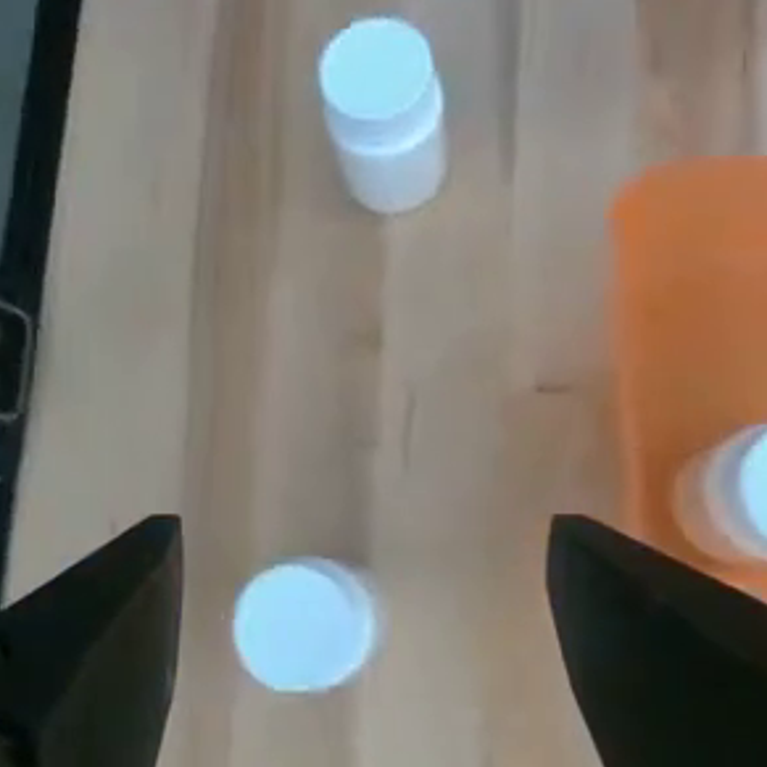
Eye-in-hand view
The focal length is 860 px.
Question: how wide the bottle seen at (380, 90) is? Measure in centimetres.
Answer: 3.8

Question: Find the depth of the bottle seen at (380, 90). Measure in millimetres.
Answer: 267

